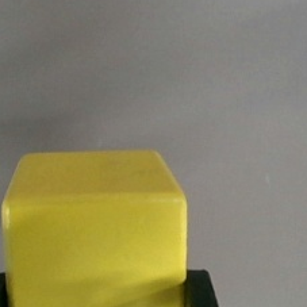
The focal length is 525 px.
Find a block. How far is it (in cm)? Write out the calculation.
Position in the image: (95, 253)
Endpoints: (6, 261), (187, 254)
Apparent span = √((187 − 6)² + (261 − 254)²) = 181 px
True span ≈ 4.9 cm
Depth = focal length × true span / apparent span = 525 × 4.9 / 181 = 14.2 cm
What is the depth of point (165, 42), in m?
0.311
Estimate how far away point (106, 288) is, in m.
0.141
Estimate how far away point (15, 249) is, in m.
0.137
